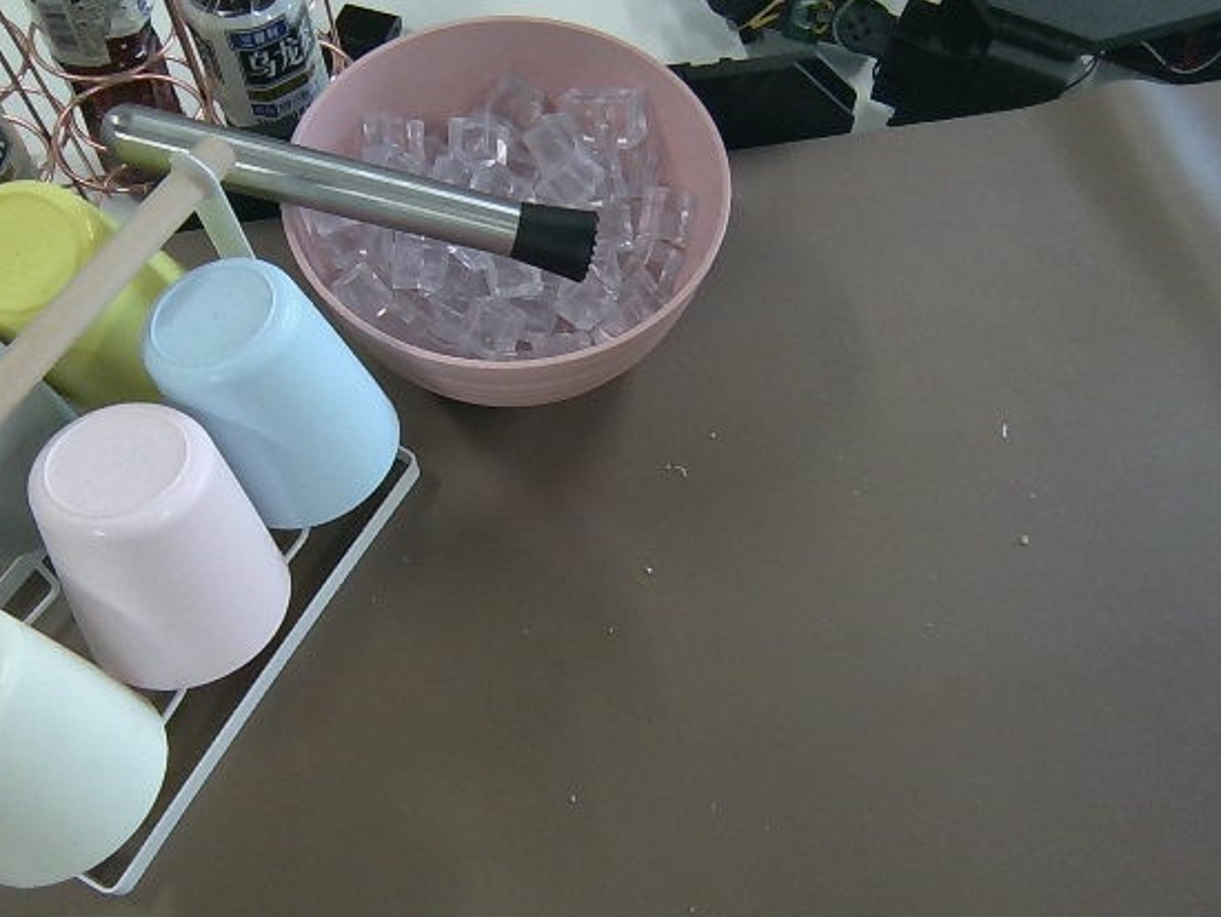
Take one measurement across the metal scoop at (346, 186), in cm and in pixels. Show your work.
True size: about 20.5 cm
Edges: (102, 125), (593, 248)
Size in pixels = sqrt((593 - 102)^2 + (248 - 125)^2) = 506 px
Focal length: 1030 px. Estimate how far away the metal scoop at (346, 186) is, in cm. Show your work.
Depth = focal length * true size / size in pixels = 1030 * 20.5 / 506 = 41.7 cm
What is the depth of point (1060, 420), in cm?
52.3
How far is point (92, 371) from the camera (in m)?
0.393
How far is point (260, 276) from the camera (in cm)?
35.2
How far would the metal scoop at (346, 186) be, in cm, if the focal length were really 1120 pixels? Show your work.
Depth = focal length * true size / size in pixels = 1120 * 20.5 / 506 = 45.4 cm
